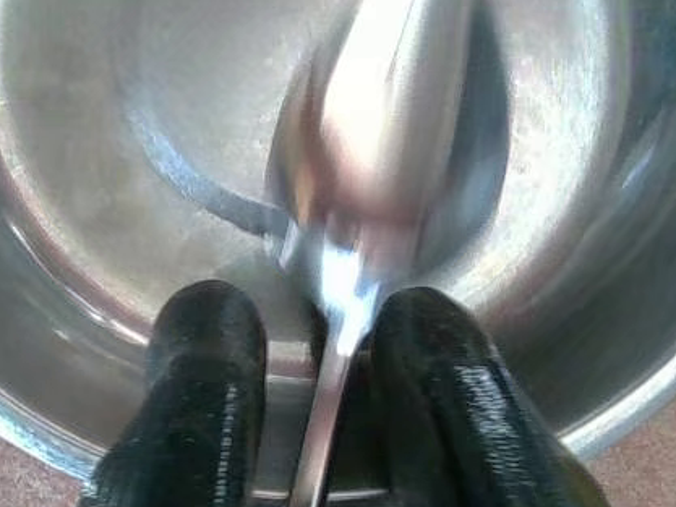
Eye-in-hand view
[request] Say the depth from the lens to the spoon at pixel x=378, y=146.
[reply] 0.110 m
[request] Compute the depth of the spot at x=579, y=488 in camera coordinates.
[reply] 0.063 m
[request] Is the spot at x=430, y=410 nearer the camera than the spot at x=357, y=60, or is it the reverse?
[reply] the spot at x=430, y=410
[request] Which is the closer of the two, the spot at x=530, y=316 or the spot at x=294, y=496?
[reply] the spot at x=294, y=496
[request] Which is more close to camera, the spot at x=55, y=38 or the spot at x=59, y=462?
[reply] the spot at x=59, y=462
